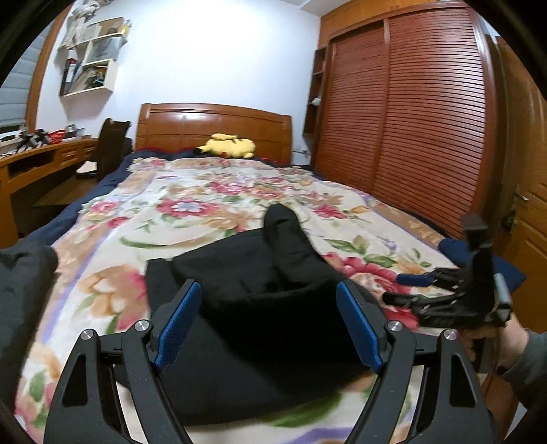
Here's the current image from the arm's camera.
How far away does the surface at [238, 130] sit from the point where this was shot (inches)?
Answer:
65.7
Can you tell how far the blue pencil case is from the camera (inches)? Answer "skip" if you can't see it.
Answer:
skip
I'd like the distance from the camera to the headboard. Give it in inches. Answer "skip" if you can't see it.
Answer:
62.6
Estimate depth: the yellow plush toy. Give it in inches. Answer "skip" if you can't see it.
Answer:
59.6
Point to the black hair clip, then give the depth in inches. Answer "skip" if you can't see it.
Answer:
skip
Depth of the bedspread located at [191, 212] from the viewer (inches)? Answer "skip" if you can't see it.
Answer:
23.6
Camera-to-surface at [308, 202] range (inches)?
Answer:
33.8
